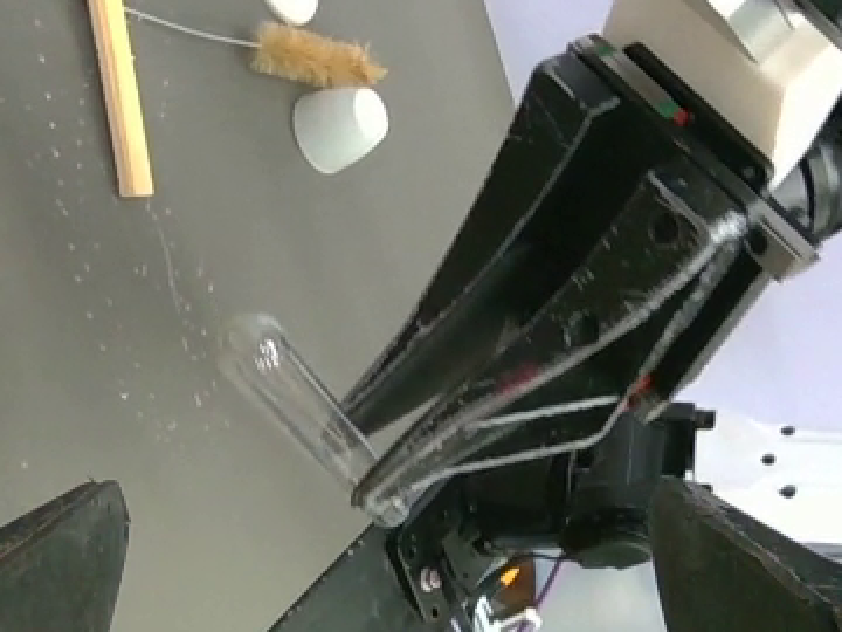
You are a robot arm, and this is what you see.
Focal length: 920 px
If this image were displayed mirrored, would the brush located at (288, 55) show up on the left or right half?
right
If I push the brush located at (288, 55) from its left side, will it move away from the centre or toward the centre of the photo?
toward the centre
